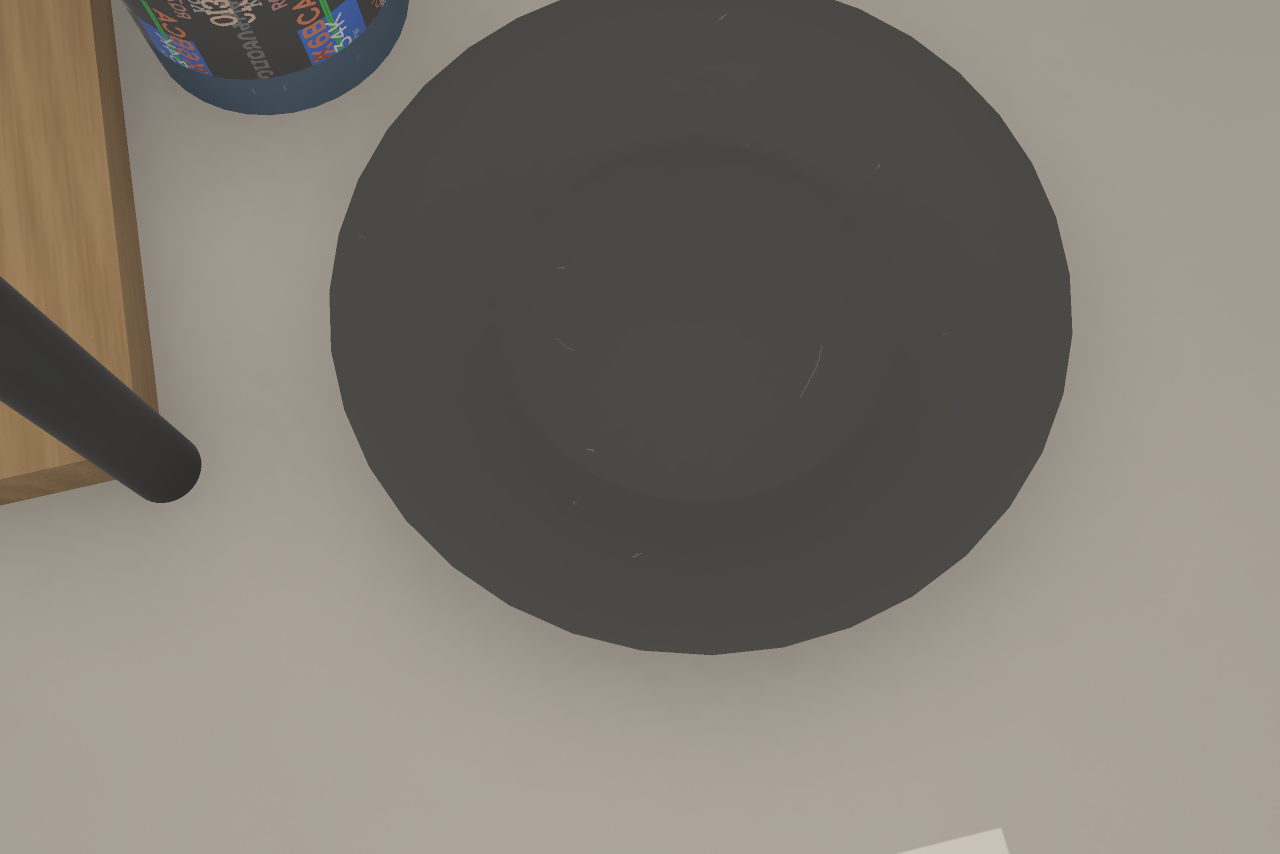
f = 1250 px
the plate at column 700, row 318 range from camera	11.1 in
lens-to-point at column 735, row 274 distance	11.2 in
the point at column 1140, row 305 camera distance	11.2 in
